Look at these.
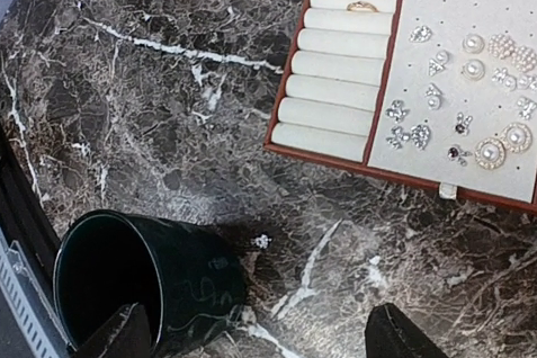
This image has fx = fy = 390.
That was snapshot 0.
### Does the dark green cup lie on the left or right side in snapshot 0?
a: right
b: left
b

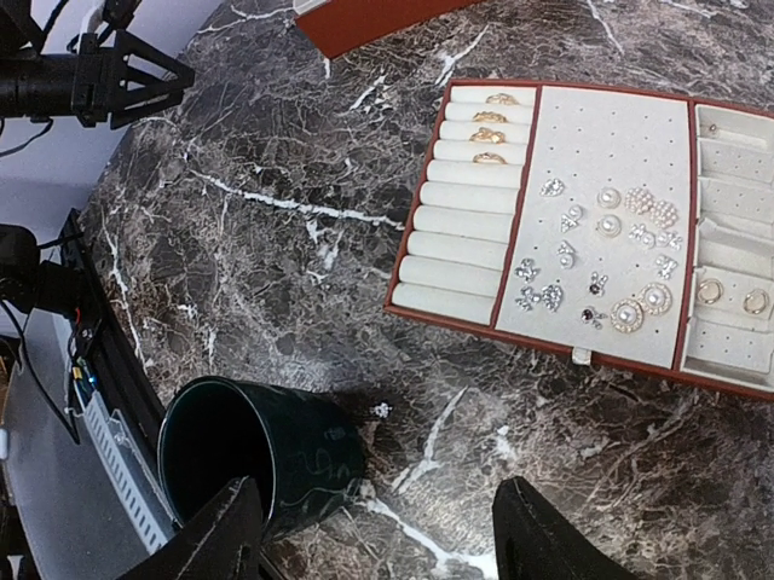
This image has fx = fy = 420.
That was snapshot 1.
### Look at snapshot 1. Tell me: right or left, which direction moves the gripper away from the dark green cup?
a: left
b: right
b

